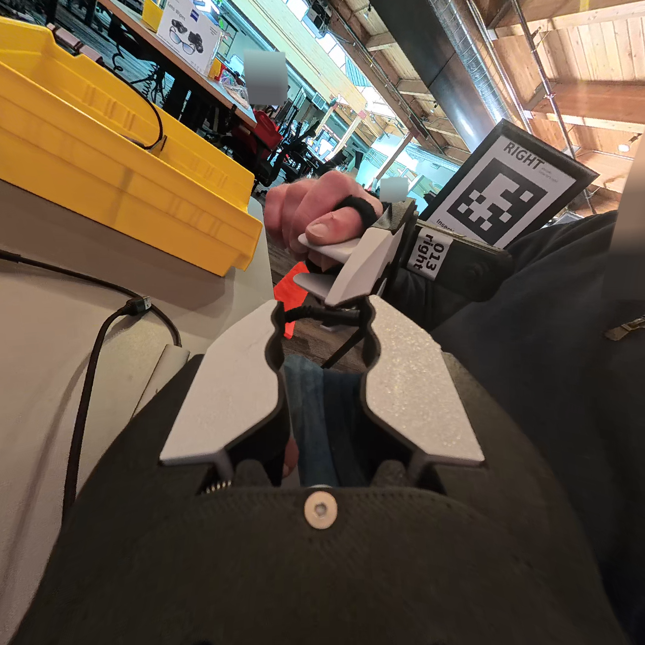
The estimated depth of the spot at x=511, y=573 from the camera is four centimetres.
Taking depth into account, the metal plug at pixel x=139, y=304 and the white table at pixel x=35, y=366 are eight centimetres apart.
In camera coordinates, the spot at x=489, y=96 has a depth of three hundred fifty-three centimetres.
Comparing the spot at x=383, y=374 with the metal plug at pixel x=139, y=304, the nearer to the camera is the spot at x=383, y=374.
From the viewpoint of this photo, the black-and-white tag board at pixel x=495, y=195 is sixty-seven centimetres away.
Of the spot at x=269, y=174 and the white table at pixel x=35, y=366, the one sitting further away is the spot at x=269, y=174.
